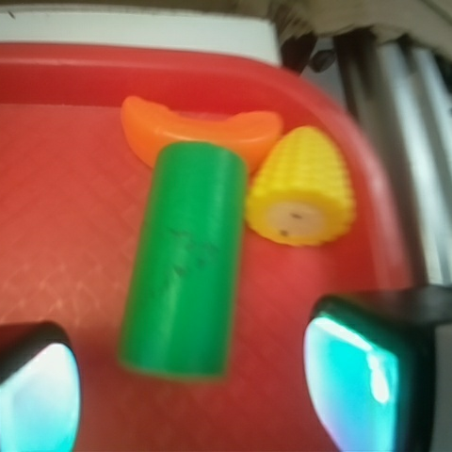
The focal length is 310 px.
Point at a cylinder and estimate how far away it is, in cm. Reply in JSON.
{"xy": [185, 259], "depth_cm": 8.3}
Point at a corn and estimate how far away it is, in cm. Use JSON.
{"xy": [303, 186], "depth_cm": 9.0}
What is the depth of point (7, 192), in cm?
10.4
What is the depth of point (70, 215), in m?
0.105
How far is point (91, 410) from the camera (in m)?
0.090
